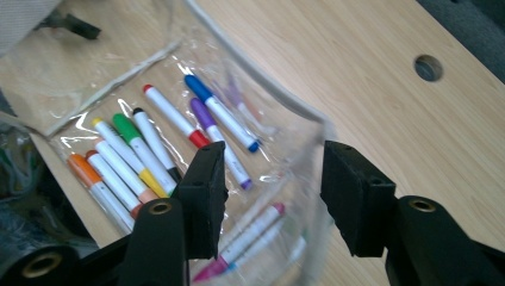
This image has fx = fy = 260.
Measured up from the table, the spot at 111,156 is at 1.5cm.
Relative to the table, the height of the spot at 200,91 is 1.5cm.
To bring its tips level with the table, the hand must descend 21.2cm.
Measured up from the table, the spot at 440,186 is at 0.0cm.
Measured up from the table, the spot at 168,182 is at 2.8cm.
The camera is 32.0cm above the table.
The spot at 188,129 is 1.5cm above the table.
